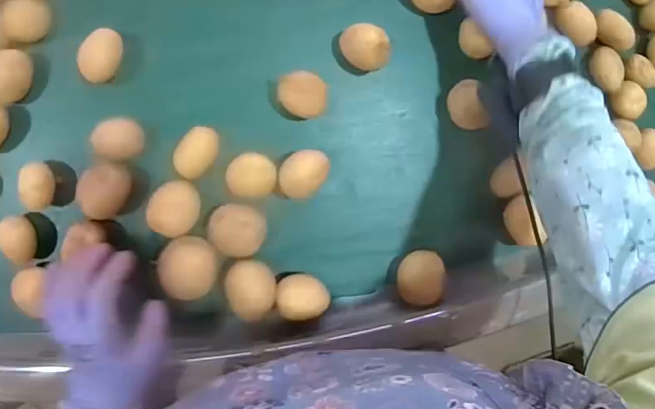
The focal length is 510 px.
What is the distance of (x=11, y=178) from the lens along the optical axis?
48.6 centimetres

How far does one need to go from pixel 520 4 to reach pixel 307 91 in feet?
0.790

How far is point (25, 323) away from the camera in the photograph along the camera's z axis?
523 mm

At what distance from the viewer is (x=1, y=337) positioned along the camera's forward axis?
51.2 cm

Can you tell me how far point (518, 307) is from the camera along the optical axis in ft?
1.769

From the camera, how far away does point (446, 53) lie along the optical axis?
54.7 centimetres

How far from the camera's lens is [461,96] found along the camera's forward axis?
530 mm

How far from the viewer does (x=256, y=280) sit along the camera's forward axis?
491mm

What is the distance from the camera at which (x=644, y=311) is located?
10.80 inches

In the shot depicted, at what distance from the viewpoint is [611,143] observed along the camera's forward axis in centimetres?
37.0

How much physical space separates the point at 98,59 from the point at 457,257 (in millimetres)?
446

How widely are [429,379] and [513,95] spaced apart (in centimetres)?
28.9

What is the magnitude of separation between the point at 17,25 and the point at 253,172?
0.302m

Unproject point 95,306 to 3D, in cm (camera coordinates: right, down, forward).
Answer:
(-19.0, 9.3, 38.8)

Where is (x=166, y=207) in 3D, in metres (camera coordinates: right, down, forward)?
(-0.156, 0.006, 0.477)

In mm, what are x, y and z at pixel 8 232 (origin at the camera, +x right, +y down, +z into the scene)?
(-331, 45, 458)
